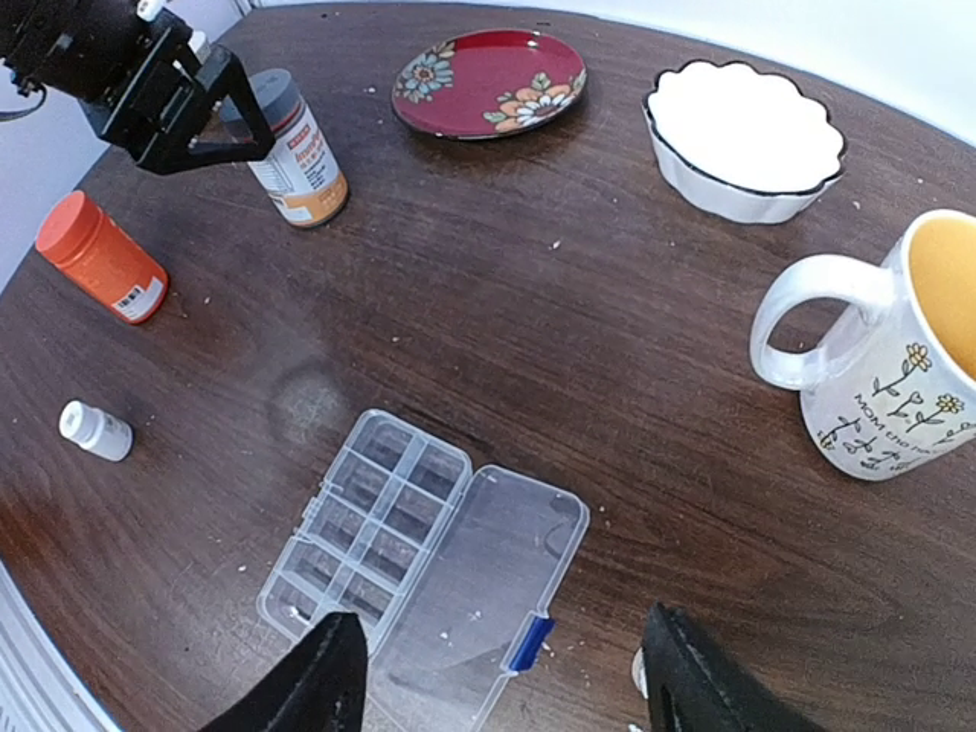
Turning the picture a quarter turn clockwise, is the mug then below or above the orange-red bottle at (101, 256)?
Below.
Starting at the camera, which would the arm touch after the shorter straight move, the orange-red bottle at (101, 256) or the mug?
The mug.
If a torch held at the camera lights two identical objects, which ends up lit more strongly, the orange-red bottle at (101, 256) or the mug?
The mug.
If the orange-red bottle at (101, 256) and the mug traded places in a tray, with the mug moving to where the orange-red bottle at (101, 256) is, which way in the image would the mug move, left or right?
Left.
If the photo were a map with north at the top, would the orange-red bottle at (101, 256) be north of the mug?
Yes.
